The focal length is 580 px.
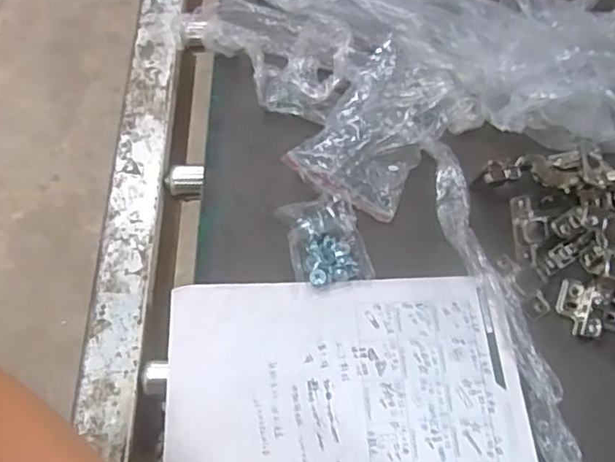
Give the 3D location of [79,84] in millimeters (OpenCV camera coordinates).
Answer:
(-724, -464, 1877)

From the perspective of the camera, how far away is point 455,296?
506 millimetres

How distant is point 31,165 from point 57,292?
0.40m

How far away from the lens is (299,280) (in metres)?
0.51

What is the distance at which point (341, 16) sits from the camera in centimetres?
58.9

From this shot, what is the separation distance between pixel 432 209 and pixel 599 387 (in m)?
0.21

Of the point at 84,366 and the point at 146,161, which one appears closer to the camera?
the point at 84,366

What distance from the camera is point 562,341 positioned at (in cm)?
49.1

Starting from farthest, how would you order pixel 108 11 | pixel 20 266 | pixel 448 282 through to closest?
pixel 108 11 → pixel 20 266 → pixel 448 282

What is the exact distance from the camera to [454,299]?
50.6 cm

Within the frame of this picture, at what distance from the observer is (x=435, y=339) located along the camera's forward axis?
48.8cm

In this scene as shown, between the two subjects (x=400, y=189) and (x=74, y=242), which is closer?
(x=400, y=189)

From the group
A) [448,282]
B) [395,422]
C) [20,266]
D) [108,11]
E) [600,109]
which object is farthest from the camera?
[108,11]

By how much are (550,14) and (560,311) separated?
0.27 meters

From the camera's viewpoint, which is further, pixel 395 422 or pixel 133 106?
pixel 133 106

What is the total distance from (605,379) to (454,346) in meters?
0.13

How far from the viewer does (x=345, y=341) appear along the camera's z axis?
482 millimetres

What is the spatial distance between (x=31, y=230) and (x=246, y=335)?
128.1 centimetres

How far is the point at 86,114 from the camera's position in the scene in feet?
5.75

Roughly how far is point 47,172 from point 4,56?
57.3cm

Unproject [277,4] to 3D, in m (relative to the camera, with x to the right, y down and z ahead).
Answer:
(-0.033, -0.250, 0.660)

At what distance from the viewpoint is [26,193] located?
160.7cm

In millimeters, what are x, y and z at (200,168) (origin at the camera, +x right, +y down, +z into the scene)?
(-107, -62, 590)
